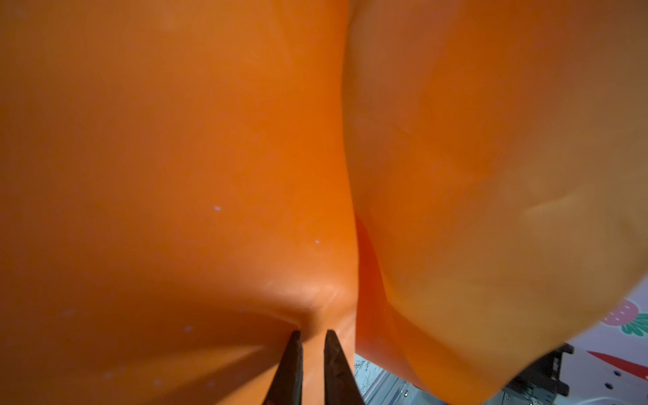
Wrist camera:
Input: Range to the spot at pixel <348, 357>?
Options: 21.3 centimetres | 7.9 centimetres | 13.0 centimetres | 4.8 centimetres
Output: 13.0 centimetres
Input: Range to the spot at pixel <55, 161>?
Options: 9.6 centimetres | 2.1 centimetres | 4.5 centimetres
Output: 4.5 centimetres
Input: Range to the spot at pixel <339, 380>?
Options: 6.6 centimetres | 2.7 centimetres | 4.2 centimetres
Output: 6.6 centimetres
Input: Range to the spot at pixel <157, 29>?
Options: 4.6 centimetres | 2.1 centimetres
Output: 4.6 centimetres
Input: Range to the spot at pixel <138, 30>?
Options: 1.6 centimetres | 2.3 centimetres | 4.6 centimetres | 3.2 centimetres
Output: 4.6 centimetres
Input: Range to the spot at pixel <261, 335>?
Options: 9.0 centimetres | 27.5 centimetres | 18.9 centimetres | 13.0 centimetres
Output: 9.0 centimetres
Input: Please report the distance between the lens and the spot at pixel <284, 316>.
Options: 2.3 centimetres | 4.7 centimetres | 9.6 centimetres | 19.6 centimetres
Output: 9.6 centimetres
